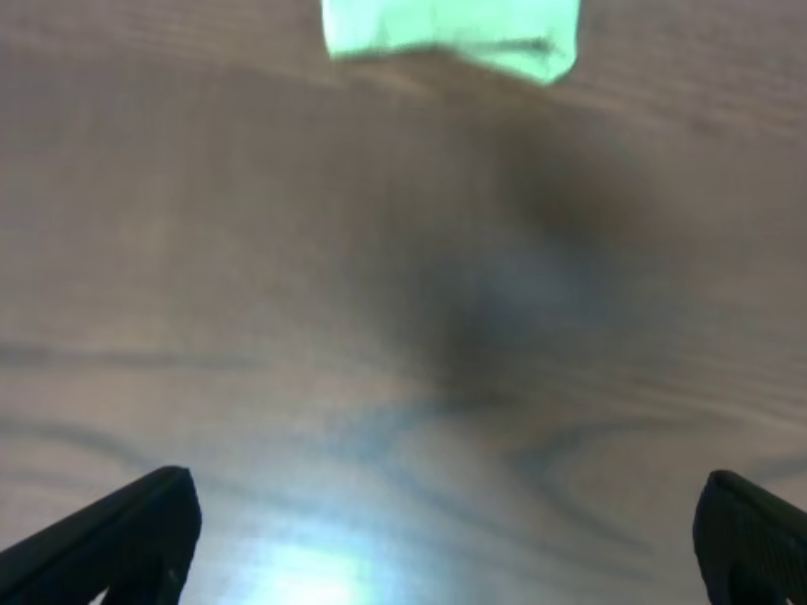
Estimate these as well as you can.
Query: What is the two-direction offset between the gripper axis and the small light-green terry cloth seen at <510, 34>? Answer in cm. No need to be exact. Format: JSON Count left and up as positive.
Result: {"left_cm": -4, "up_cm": 7}
